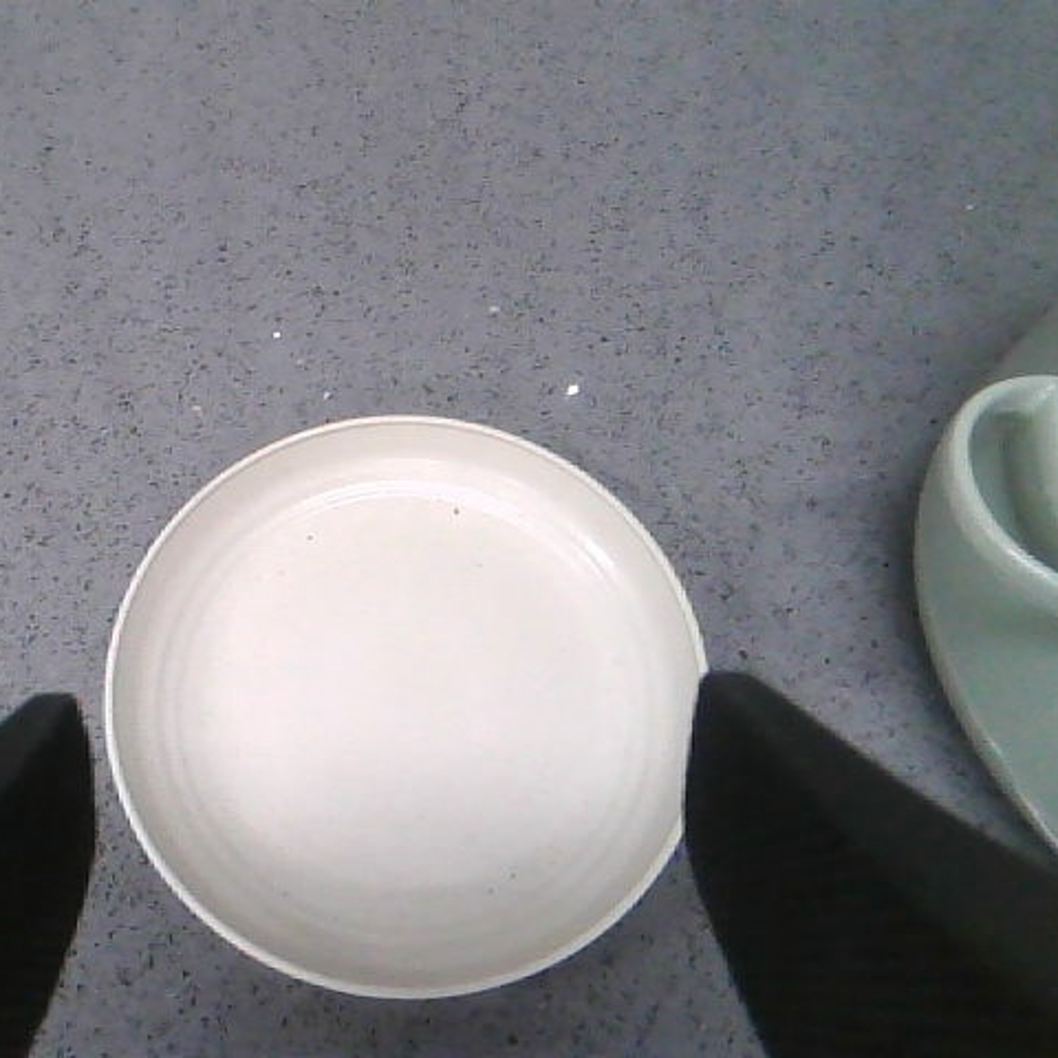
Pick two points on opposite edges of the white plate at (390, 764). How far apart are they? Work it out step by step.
Physical size ≈ 19.4 cm
Edges: (357, 993), (442, 419)
Apparent size = √((442 − 357)² + (993 − 419)²) = 580 px
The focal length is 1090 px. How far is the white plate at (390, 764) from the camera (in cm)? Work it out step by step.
Distance from the camera = focal length × physical size / apparent size = 1090 × 19.4 / 580 = 36.5 cm
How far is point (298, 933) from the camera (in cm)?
32.3
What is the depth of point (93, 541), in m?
0.411
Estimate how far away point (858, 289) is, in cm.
47.3
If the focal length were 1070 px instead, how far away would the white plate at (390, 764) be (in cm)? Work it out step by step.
Distance from the camera = focal length × physical size / apparent size = 1070 × 19.4 / 580 = 35.8 cm
